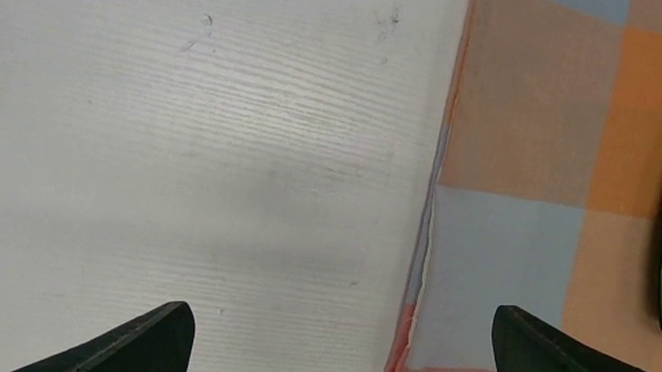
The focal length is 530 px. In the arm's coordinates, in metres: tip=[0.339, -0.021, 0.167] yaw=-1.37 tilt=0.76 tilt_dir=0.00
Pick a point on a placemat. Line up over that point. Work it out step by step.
Placemat: at (531, 191)
Going straight down, the gripper lands at: (303, 247)
Offset right in the picture ≈ 0.131 m
Offset up in the picture ≈ 0.032 m
Picture right, in the arm's axes = (cos(yaw), sin(yaw)) = (cos(-1.37), sin(-1.37)) = (0.199, -0.980)
Picture up, in the arm's axes = (-sin(yaw), cos(yaw)) = (0.980, 0.199)
Move = offset right · picture right + offset up · picture up = 0.131 · (0.199, -0.980) + 0.032 · (0.980, 0.199) = (0.057, -0.122) m
Target = tip + move = (0.339, -0.021) + (0.057, -0.122) = (0.396, -0.143) m
Distance to move = √(0.057² + (-0.122)²) = 0.135 m
Already lined up (within 0.02 m)? 0.135 ≥ 0.02, so no
